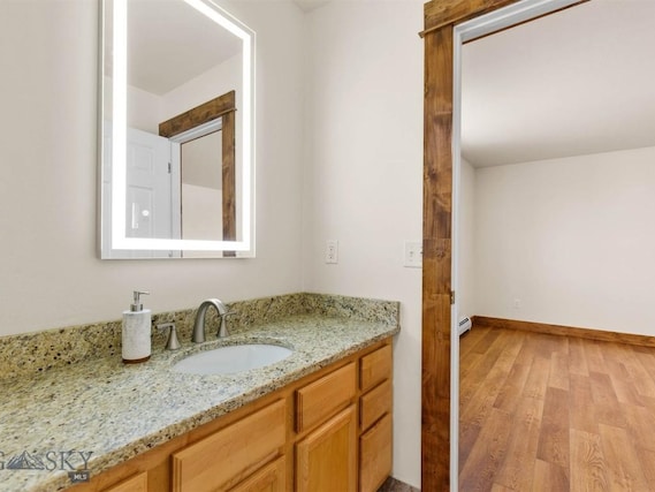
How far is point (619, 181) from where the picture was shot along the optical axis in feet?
13.5

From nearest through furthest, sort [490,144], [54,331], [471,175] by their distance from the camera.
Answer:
[54,331] → [490,144] → [471,175]

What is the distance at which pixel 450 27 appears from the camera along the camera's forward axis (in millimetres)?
1358

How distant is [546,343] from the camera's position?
156 inches

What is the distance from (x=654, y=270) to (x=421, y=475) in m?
4.36

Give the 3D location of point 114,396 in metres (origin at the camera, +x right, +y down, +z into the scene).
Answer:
(-0.49, 0.34, 0.73)

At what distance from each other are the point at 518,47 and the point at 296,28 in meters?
1.43

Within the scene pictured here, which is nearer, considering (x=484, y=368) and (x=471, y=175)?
(x=484, y=368)

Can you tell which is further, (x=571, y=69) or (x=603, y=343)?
(x=603, y=343)

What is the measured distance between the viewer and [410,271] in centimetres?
146

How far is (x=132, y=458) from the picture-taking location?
1.90ft

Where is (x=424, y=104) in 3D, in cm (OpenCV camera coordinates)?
(42, -61, 141)

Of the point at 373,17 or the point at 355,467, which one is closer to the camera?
the point at 355,467

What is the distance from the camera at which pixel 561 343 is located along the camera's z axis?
3.98 metres

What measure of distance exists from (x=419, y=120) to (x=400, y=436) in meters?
1.42

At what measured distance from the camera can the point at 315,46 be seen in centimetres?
178

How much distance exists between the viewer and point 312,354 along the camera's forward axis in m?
1.07

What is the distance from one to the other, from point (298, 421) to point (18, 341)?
775 millimetres

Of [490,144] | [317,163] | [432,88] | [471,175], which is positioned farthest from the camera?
[471,175]

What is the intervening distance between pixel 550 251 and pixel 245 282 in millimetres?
4559

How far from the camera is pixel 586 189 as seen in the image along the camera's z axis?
14.1 feet

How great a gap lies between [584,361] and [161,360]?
159 inches

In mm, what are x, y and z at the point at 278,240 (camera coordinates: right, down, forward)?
(-254, -30, 1648)
